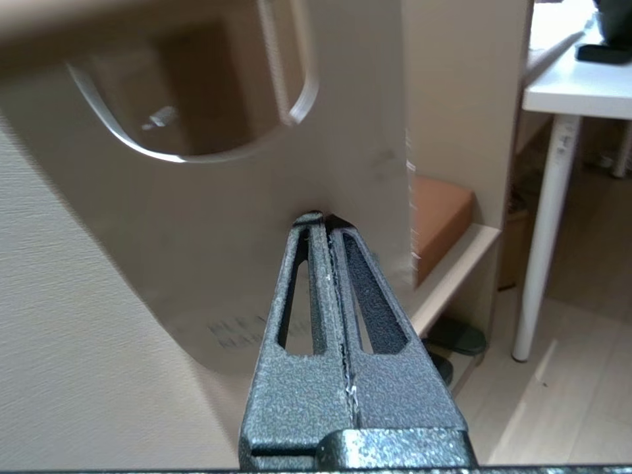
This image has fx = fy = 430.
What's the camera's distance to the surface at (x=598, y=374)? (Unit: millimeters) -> 1093mm
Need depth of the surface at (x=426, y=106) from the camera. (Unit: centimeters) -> 86.9cm
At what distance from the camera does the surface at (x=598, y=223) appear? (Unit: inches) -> 60.0in
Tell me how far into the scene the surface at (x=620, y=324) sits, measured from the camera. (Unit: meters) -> 1.203m
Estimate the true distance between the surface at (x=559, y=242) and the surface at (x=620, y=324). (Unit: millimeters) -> 333mm
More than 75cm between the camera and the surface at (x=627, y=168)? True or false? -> True
